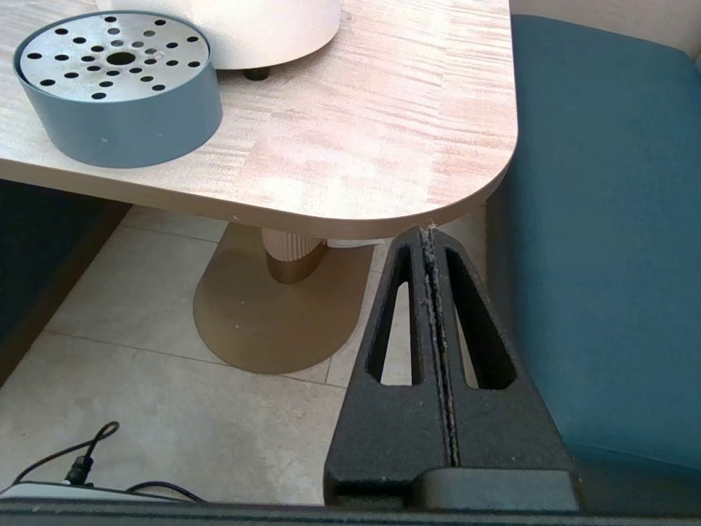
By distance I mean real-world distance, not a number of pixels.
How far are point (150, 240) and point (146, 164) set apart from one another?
1.00 m

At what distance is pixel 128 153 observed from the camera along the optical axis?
1.002 ft

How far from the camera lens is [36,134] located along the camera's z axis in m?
0.34

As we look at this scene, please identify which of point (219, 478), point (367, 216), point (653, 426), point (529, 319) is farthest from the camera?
point (219, 478)

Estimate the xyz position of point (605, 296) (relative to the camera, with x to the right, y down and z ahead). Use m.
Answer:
(0.358, 0.047, 0.638)

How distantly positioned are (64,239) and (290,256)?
1.585 feet

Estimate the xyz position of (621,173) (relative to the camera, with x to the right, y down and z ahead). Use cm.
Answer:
(48.4, -16.1, 81.1)

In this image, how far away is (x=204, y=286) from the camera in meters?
1.16

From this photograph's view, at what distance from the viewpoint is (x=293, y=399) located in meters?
0.99

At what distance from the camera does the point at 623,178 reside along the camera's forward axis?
79.9cm

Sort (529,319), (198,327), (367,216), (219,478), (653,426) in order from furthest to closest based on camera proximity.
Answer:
(198,327)
(219,478)
(529,319)
(653,426)
(367,216)

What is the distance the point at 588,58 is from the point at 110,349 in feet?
4.20

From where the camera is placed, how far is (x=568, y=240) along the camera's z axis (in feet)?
2.31

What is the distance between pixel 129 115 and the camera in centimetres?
28.8

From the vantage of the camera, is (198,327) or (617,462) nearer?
(617,462)

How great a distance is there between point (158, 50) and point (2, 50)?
0.633 feet

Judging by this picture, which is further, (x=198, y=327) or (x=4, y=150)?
(x=198, y=327)

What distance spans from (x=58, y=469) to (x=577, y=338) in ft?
3.06

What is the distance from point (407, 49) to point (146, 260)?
966mm

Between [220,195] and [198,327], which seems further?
[198,327]

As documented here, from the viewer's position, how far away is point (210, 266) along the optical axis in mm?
1198

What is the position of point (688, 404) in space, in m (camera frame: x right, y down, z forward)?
(0.415, 0.174, 0.545)

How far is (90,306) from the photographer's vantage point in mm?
1116
